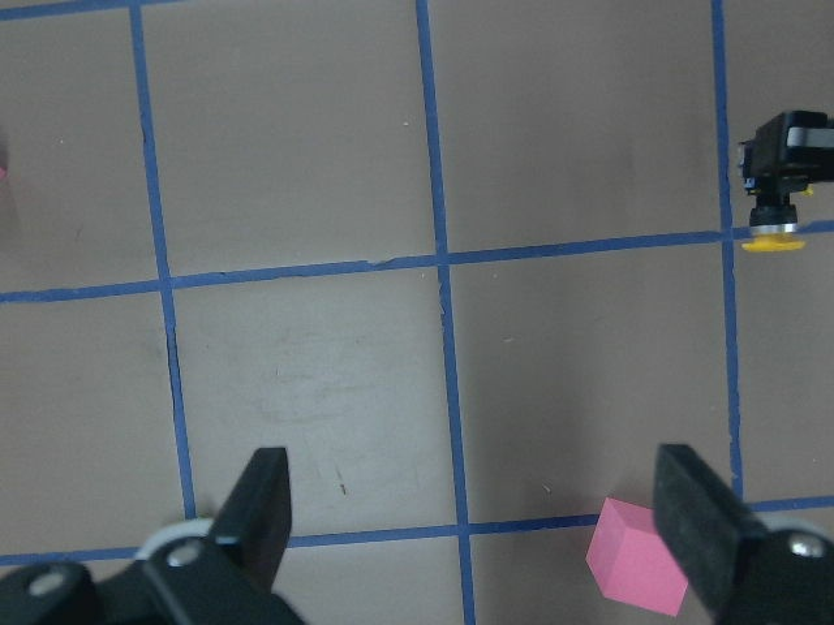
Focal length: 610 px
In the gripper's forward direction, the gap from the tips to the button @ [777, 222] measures 222mm.
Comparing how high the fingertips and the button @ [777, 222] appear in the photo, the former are lower.
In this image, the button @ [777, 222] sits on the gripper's right.
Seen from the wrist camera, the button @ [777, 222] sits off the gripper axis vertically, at 48mm up.
